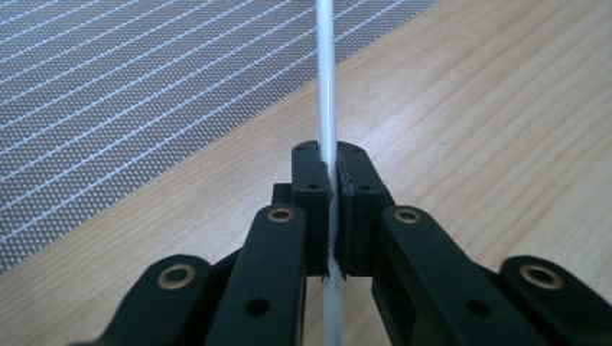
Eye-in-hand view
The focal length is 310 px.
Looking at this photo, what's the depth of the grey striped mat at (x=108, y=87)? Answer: 0.151 meters
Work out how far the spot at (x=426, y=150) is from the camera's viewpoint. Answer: 0.142 meters
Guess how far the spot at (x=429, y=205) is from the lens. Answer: 0.132 meters
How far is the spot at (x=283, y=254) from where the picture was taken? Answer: 0.063 meters
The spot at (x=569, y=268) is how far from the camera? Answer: 0.123 meters
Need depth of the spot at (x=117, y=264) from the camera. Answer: 0.121 meters
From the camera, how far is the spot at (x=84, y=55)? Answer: 0.158 meters
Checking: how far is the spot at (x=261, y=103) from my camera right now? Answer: 0.149 meters
